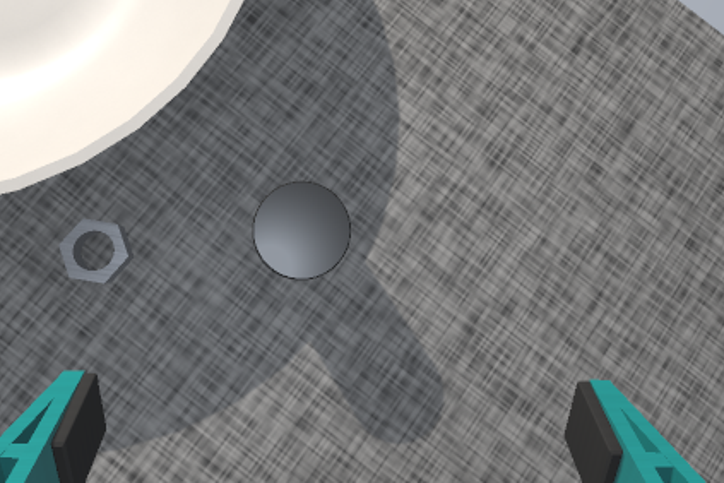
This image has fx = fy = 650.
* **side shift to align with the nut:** Left 3 inches
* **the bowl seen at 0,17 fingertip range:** 6 inches
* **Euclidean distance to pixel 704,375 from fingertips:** 5 inches
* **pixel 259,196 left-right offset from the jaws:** Left 1 inch
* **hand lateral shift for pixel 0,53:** Left 4 inches
